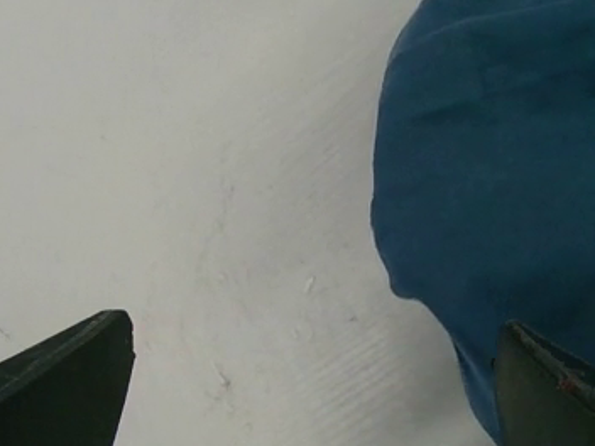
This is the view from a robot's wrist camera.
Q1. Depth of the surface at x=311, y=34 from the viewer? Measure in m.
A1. 0.30 m.

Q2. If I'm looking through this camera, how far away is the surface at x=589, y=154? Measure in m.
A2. 0.21 m.

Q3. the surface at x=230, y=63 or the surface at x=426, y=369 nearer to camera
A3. The surface at x=426, y=369.

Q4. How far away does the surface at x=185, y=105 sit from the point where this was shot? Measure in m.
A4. 0.32 m.

